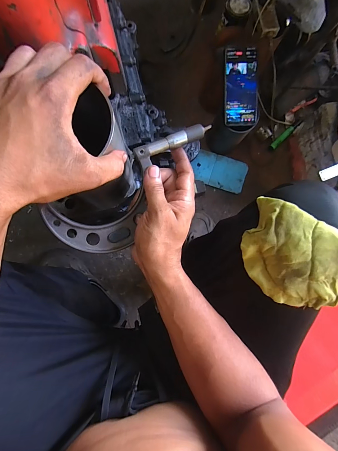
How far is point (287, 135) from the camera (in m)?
0.73
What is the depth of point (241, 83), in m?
0.55
